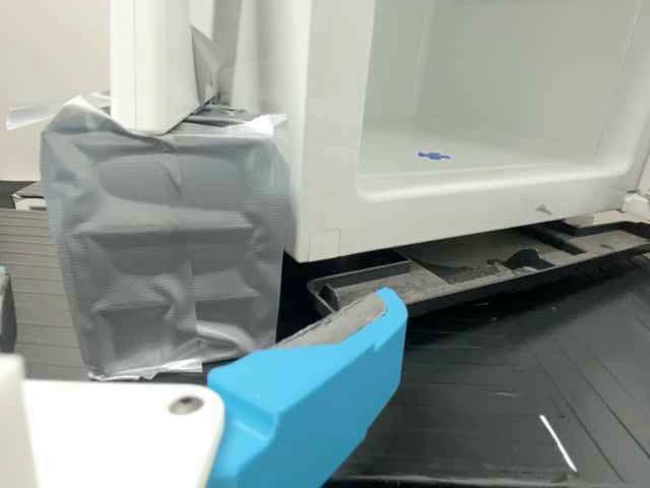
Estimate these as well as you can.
1. Checking: how far is the spot at pixel column 126, row 22 from my camera right now (mm)? Reply in plain English.
Relative to the camera, the spot at pixel column 126, row 22 sits at a depth of 159 millimetres.
2. Camera distance of the spot at pixel column 526, row 328 (mm)? Reply in plain English.
The distance from the camera to the spot at pixel column 526, row 328 comes out to 261 millimetres.
3. what is distance between the spot at pixel column 628, row 66 and the spot at pixel column 508, row 270
Measure in mm. Reply in plain English.
The straight-line distance between the spot at pixel column 628, row 66 and the spot at pixel column 508, row 270 is 209 millimetres.
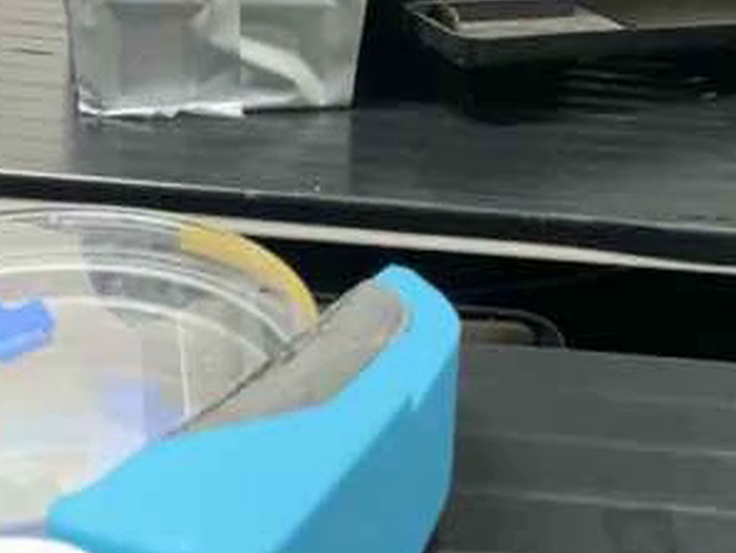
4. Checking: how far is the spot at pixel column 714, row 256 from my camera right now (mm)? Reply in plain English.
Relative to the camera, the spot at pixel column 714, row 256 sits at a depth of 288 millimetres.
5. Camera distance of the spot at pixel column 489, row 445 (mm)? Reply in plain English.
The distance from the camera to the spot at pixel column 489, row 445 comes out to 185 millimetres.
6. what is distance between the spot at pixel column 714, row 256 and the spot at pixel column 276, row 197
Measure in mm. Reply in plain English.
The straight-line distance between the spot at pixel column 714, row 256 and the spot at pixel column 276, row 197 is 119 millimetres.
